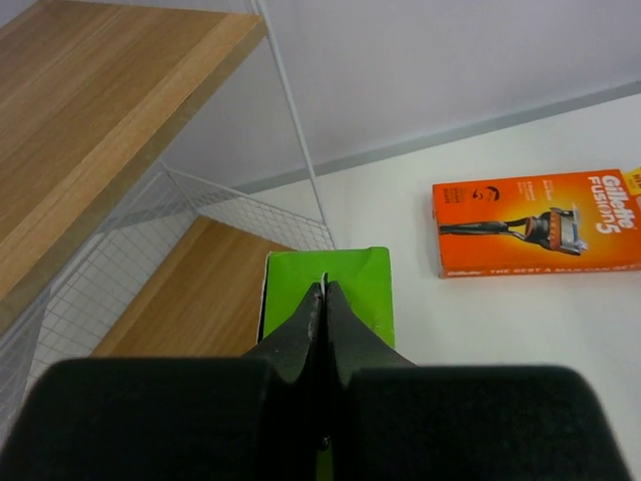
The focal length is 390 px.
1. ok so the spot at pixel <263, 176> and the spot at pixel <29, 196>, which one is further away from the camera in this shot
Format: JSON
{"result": "spot at pixel <263, 176>"}
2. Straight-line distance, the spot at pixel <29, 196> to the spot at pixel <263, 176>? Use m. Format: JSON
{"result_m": 0.358}
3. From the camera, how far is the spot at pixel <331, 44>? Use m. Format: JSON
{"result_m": 0.382}
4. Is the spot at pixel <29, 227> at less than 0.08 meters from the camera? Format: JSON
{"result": false}
